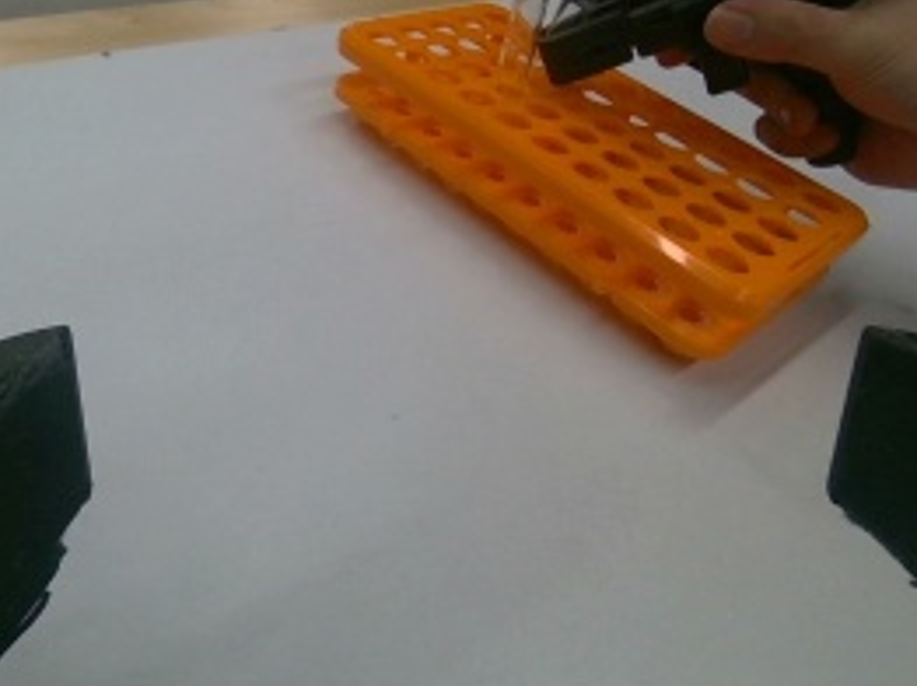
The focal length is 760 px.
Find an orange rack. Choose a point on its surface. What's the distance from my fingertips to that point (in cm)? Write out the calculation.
Where the fingertips would meet: pixel (442, 389), depth ≈ 11.4 cm
Orange rack: pixel (694, 232), depth ≈ 30.2 cm
Forward = object depth - fingertip depth = 30.2 - 11.4 = 18.8 cm
Right of the fingertips ≈ 11.6 cm
Down from the fingertips ≈ -5.0 cm
Distance = √(forward² + right² + down²) = √(18.8² + 11.6² + (-5.0)²) = 22.6 cm
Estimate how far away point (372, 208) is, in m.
0.359
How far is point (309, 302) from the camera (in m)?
0.301
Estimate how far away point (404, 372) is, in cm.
28.3
